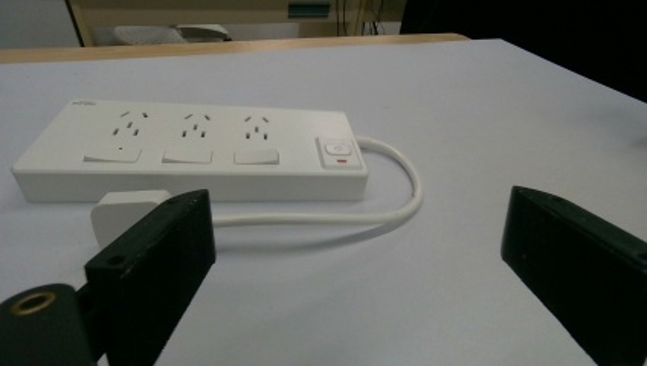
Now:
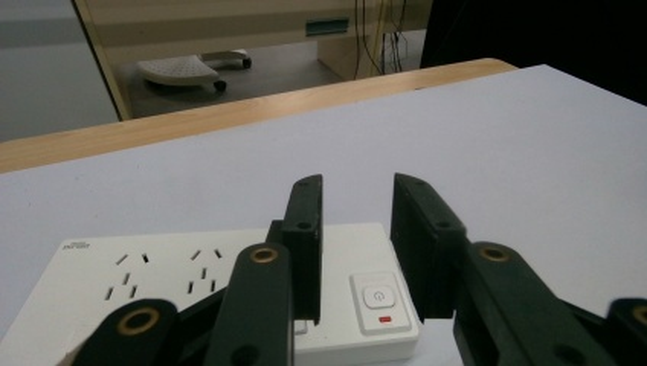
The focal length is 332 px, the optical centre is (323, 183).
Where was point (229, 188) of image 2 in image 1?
[215, 92]
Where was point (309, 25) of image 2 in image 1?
[291, 6]
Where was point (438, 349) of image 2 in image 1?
[384, 197]
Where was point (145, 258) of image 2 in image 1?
[145, 115]
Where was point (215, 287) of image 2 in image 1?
[205, 135]
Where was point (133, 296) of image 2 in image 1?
[136, 135]
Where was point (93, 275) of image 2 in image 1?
[101, 120]
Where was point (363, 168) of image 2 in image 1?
[333, 89]
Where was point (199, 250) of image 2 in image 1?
[191, 114]
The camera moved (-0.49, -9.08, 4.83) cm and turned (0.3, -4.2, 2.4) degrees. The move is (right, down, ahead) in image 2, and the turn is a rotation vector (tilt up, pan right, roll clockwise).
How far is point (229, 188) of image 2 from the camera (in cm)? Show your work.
Match in image 1: (215, 92)
Lens distortion: small
With the camera's turn undone = (215, 92) rotated by (-0.3, 4.2, -2.4) degrees = (238, 100)
Shift in y = 100 - 188 = -88 px
Pixels from centre = 100 - 183 = -83 px
Depth = (focal length * move down - pixels from centre * move ahead) / shift = (332 * (-9.08) - (-83) * 4.83) / (-88) = (-3014.56 - (-400.89)) / (-88) = -2613.67 / (-88) = 29.7 cm
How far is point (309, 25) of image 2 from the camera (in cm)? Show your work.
Match in image 1: (291, 6)
Lens distortion: small
With the camera's turn undone = (291, 6) rotated by (-0.3, 4.2, -2.4) degrees = (308, 10)
Shift in y = 10 - 25 = -15 px
Pixels from centre = 10 - 183 = -173 px
Depth = (focal length * move down - pixels from centre * move ahead) / shift = (332 * (-9.08) - (-173) * 4.83) / (-15) = (-3014.56 - (-835.59)) / (-15) = -2178.97 / (-15) = 145.3 cm
